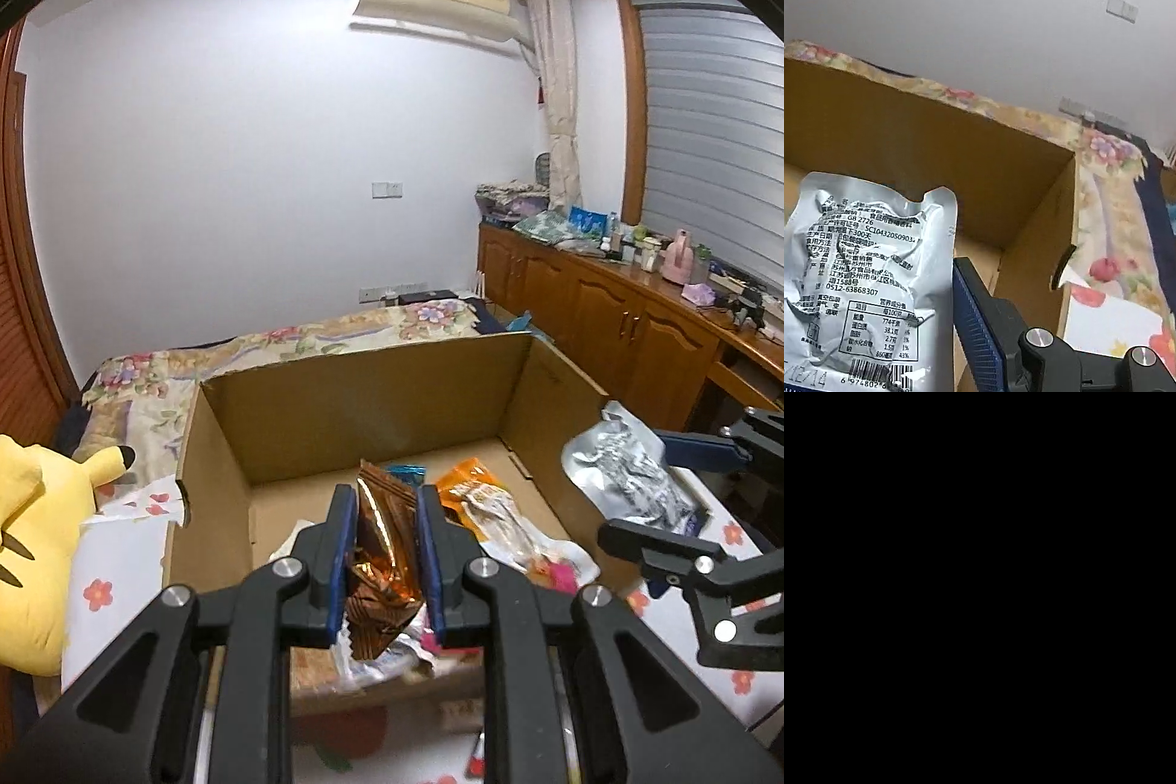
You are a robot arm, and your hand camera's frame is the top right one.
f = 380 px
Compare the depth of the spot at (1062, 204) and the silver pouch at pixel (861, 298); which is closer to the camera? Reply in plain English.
In the depth comparison of the spot at (1062, 204) and the silver pouch at pixel (861, 298), the closer one is the silver pouch at pixel (861, 298).
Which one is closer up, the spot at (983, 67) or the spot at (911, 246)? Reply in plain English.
Of the spot at (983, 67) and the spot at (911, 246), the lower depth value goes to the spot at (911, 246).
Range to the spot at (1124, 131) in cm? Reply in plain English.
Looking through the camera, the spot at (1124, 131) is about 208.7 cm away.
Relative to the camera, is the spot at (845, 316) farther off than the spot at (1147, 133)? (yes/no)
No.
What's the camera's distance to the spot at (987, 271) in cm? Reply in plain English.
The spot at (987, 271) sits 34.3 cm from the camera.
